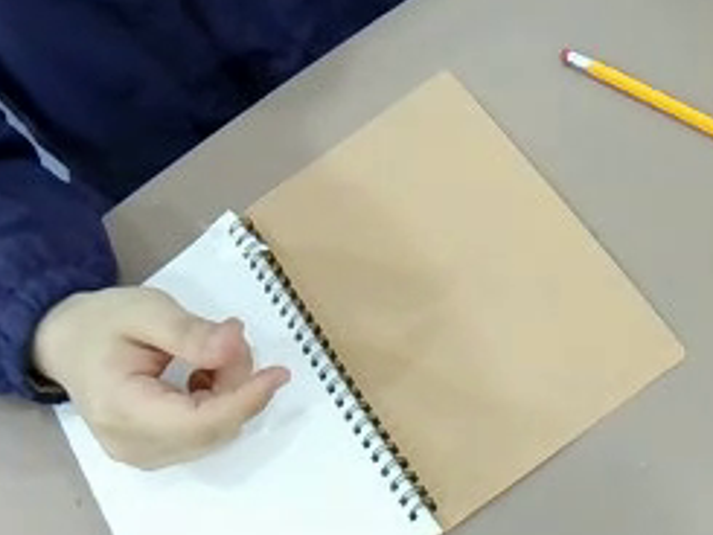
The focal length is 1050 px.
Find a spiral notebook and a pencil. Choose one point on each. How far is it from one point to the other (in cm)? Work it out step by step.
Spiral notebook: at (458, 332), depth ≈ 49.9 cm
Pencil: at (600, 71), depth ≈ 51.7 cm
Offset across the image ≈ 15.2 cm
Depth offset = 51.7 - 49.9 = 1.8 cm
Distance = √(offset across the image² + depth offset²) = √(15.2² + 1.8²) = 15.3 cm
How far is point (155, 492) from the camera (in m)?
0.507
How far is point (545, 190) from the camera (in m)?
0.511
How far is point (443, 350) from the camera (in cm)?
49.8
